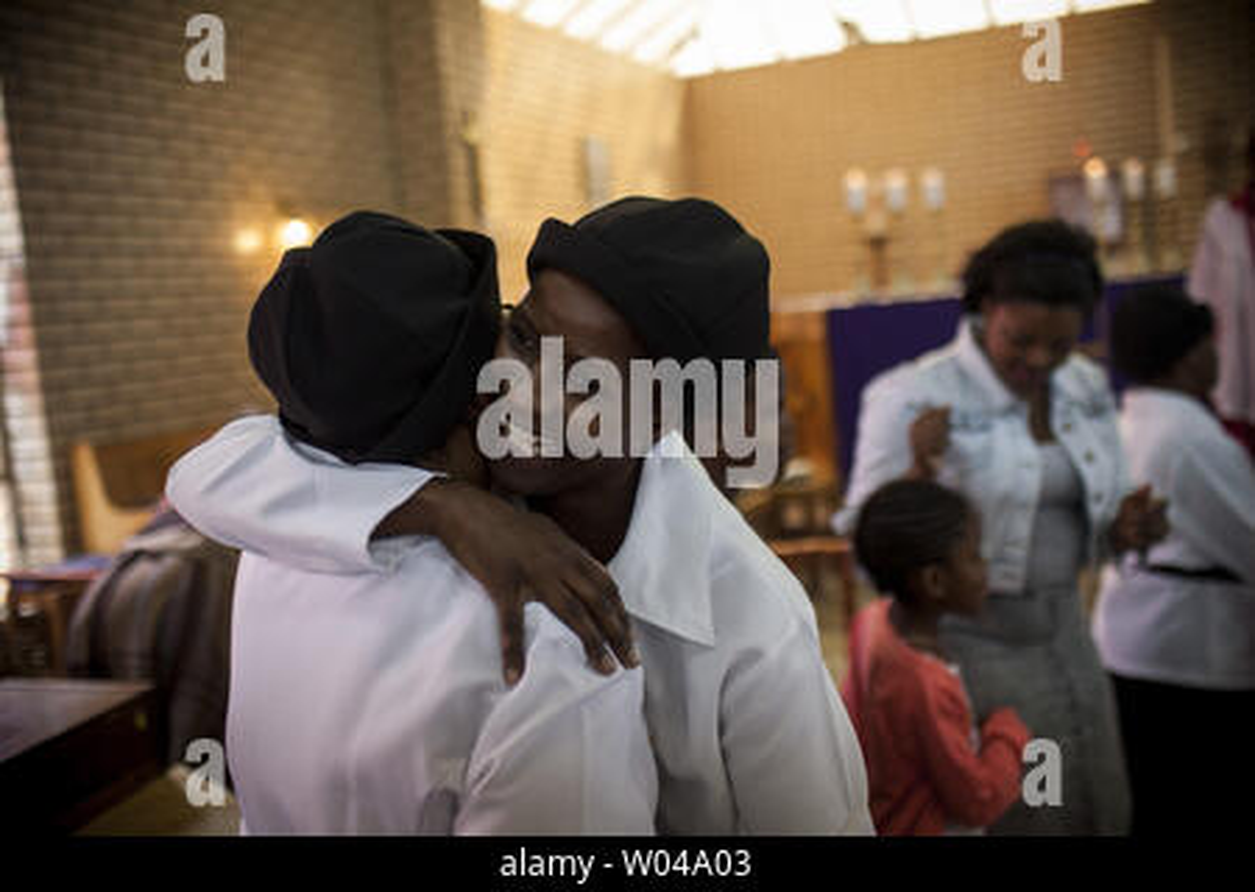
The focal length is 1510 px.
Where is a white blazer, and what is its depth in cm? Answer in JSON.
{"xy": [991, 447], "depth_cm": 281.4}
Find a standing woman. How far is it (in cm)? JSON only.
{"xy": [1027, 500], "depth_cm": 279.3}
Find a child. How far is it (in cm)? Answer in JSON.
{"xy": [918, 675], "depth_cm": 239.2}
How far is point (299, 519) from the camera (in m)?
1.480
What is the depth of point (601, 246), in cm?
143.9
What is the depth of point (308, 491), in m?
1.504
